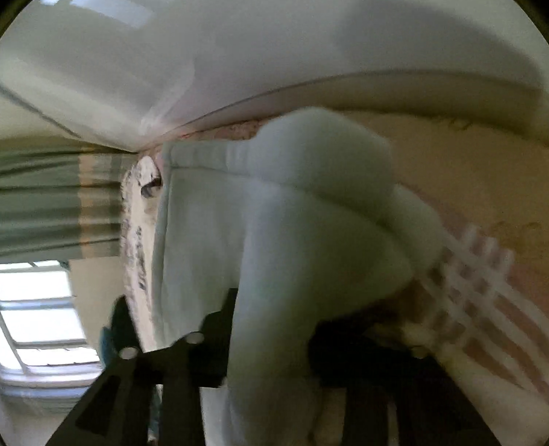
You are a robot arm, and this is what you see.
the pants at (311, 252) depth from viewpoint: 6.9 centimetres
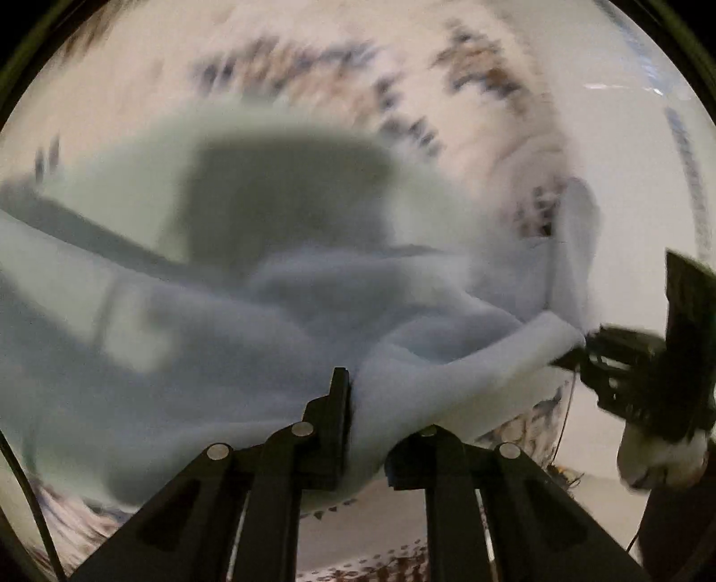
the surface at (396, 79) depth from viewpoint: 20.2 centimetres
